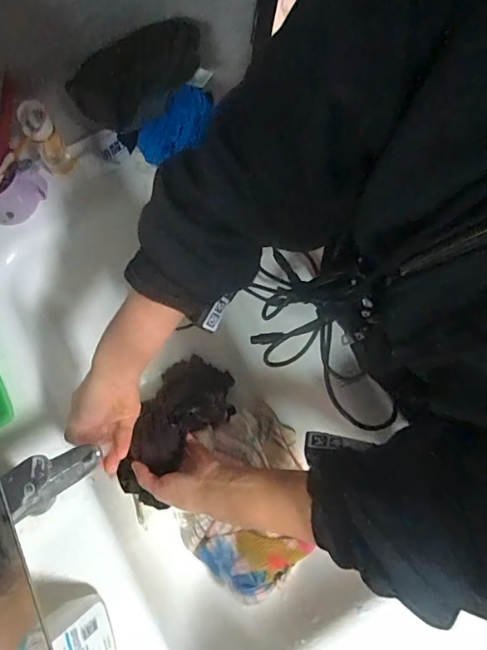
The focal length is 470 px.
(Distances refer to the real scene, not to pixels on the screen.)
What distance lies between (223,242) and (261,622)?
0.481 metres

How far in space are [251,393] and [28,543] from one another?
13.87 inches

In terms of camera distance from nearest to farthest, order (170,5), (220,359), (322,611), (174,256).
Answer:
(174,256) < (170,5) < (322,611) < (220,359)

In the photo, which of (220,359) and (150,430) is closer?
(150,430)

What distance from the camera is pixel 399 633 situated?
1.898 ft

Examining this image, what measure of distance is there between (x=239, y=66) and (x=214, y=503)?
1.953 ft

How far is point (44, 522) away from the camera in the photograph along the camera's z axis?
0.544 metres

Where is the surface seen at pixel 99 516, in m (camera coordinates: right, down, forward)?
(-0.178, 0.232, 0.581)

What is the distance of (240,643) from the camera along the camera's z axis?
0.601m

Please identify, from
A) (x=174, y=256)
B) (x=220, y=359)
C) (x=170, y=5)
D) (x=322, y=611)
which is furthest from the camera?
(x=220, y=359)

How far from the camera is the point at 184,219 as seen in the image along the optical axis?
39.5 cm

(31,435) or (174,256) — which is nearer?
(174,256)

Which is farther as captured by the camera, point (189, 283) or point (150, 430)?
point (150, 430)

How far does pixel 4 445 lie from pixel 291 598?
0.400 metres

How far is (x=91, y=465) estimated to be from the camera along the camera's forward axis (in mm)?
461

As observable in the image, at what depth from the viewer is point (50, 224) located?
0.623m

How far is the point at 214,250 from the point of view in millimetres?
406

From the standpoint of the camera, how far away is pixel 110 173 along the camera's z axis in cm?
62.8

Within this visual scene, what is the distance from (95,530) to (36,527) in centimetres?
7.3

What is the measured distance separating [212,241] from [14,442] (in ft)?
1.212

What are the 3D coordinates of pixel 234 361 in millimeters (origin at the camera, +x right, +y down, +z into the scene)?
(-16, 53, 727)

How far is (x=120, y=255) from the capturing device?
0.695m

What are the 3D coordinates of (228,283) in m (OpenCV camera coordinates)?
(-0.015, -0.039, 0.437)
